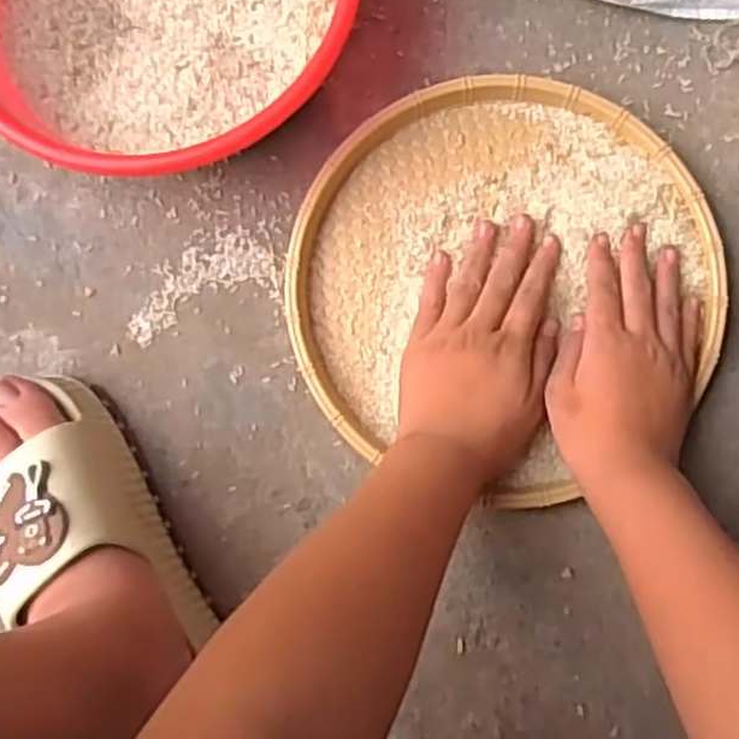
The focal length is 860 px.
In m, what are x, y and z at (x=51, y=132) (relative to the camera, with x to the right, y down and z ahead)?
(-0.202, -0.151, 0.544)

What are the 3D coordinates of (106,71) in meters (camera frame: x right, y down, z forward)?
(-0.175, -0.199, 0.565)

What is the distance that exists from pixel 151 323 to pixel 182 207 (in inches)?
3.16

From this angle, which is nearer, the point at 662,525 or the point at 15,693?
the point at 15,693

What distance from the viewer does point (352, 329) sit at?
0.56 meters

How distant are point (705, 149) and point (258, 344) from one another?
32.3 centimetres

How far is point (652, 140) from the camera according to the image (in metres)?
0.54

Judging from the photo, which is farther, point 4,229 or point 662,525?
point 4,229

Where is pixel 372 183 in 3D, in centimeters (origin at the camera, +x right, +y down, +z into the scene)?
(0.2, -12.4, 56.6)

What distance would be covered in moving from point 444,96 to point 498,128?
4.2cm

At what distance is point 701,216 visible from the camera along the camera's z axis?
53.4cm

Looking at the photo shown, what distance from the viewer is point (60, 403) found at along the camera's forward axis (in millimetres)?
532

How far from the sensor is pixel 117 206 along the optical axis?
0.58m

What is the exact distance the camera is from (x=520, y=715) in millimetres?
547

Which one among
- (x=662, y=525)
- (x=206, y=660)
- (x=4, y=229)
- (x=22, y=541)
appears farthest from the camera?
(x=4, y=229)

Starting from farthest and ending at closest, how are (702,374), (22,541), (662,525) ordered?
1. (702,374)
2. (22,541)
3. (662,525)

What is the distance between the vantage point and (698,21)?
55.1 centimetres

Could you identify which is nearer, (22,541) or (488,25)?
(22,541)

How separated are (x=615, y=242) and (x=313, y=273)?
195 millimetres

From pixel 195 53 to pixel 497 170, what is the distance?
0.22 metres

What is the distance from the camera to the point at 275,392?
56.9 cm

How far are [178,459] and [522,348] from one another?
232mm

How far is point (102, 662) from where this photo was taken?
15.80 inches
